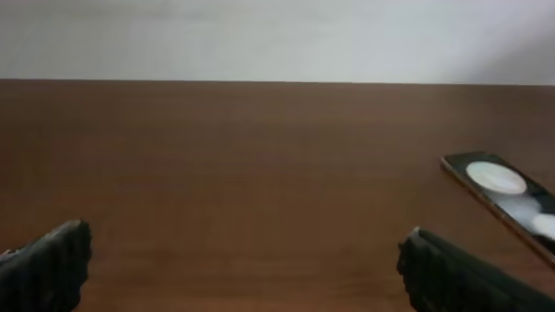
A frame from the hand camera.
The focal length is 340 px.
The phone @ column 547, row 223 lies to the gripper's right.
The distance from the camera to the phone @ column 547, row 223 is 31.5 centimetres.
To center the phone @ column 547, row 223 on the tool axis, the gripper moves 27.8 centimetres right and 14.9 centimetres down.
